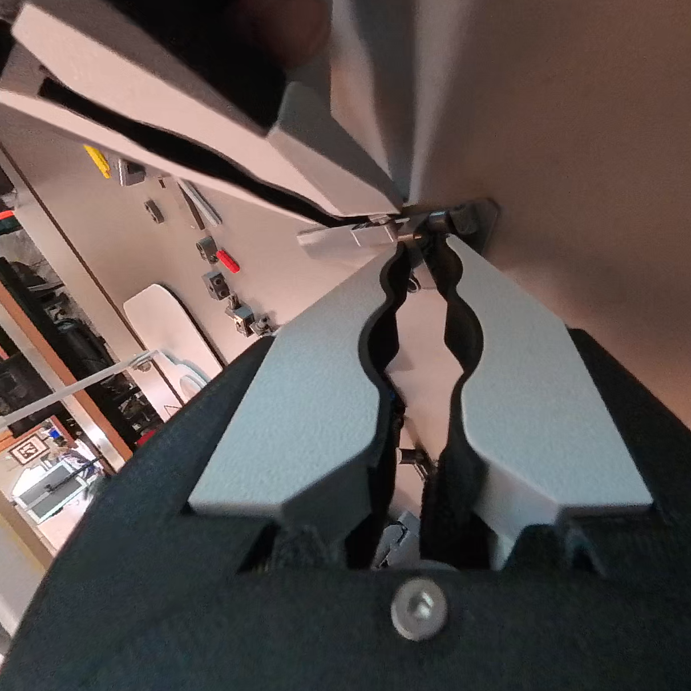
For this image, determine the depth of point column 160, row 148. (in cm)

12.4 cm

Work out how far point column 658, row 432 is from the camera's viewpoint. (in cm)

6.8 cm

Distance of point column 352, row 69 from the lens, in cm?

13.6 cm

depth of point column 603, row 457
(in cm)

6.6 cm

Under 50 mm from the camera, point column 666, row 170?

nope

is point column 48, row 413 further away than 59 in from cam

yep

